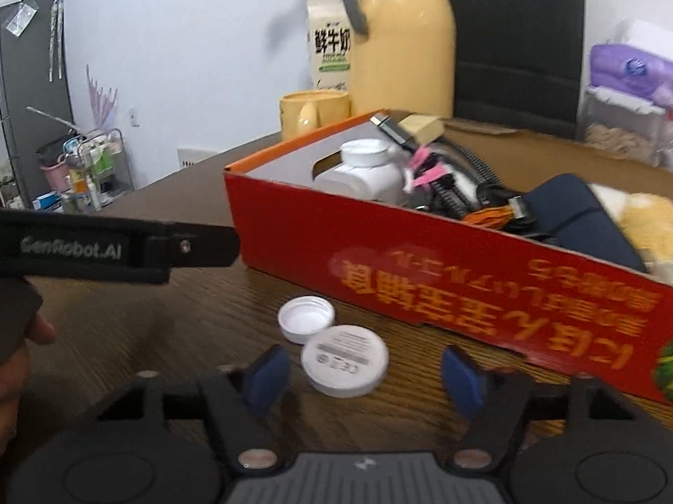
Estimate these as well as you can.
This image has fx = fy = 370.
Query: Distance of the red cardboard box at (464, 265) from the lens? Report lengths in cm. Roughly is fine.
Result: Somewhere near 16 cm.
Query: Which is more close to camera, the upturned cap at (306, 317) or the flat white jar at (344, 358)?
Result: Closer: the flat white jar
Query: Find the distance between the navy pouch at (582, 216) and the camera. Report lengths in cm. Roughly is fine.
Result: About 19 cm.
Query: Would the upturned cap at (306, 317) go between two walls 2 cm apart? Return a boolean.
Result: False
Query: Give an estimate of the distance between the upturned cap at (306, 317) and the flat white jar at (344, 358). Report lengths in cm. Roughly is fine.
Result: Close to 4 cm.
